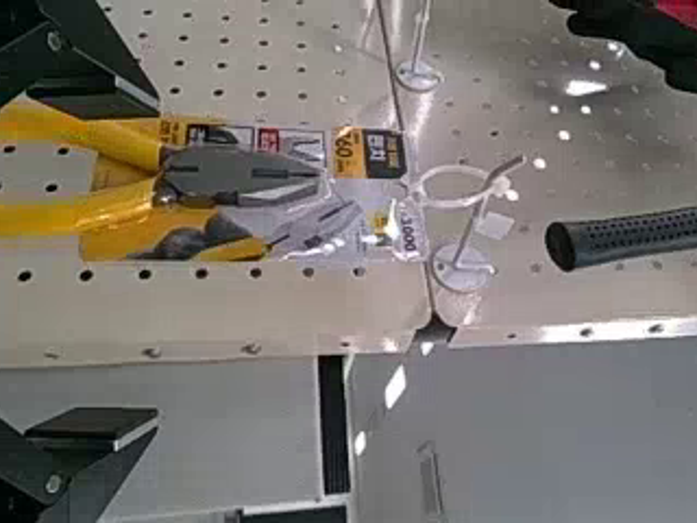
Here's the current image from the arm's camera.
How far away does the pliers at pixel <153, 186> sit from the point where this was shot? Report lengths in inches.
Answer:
7.2 in.
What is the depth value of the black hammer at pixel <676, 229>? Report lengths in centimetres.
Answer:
21.1 cm.
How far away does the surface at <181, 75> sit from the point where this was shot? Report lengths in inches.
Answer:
13.3 in.
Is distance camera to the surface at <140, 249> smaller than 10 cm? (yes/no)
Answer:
No.
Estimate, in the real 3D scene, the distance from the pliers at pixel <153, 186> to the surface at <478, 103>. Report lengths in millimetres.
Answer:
265 mm.
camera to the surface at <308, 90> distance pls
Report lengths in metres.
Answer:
0.346 m.
